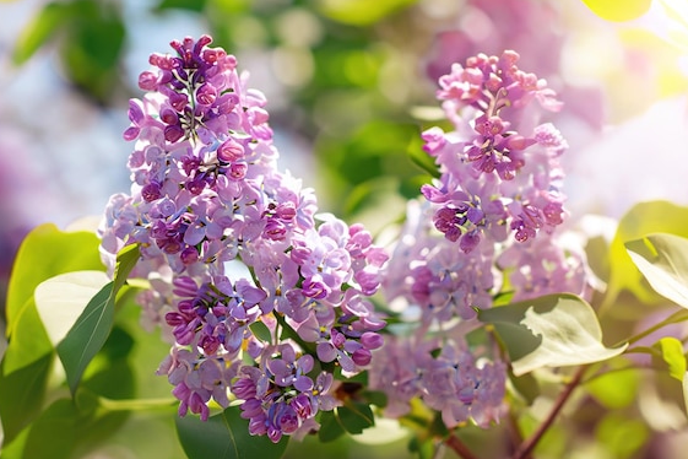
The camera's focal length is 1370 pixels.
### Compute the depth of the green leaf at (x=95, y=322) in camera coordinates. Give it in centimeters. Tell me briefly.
Somewhere near 46.7 centimeters.

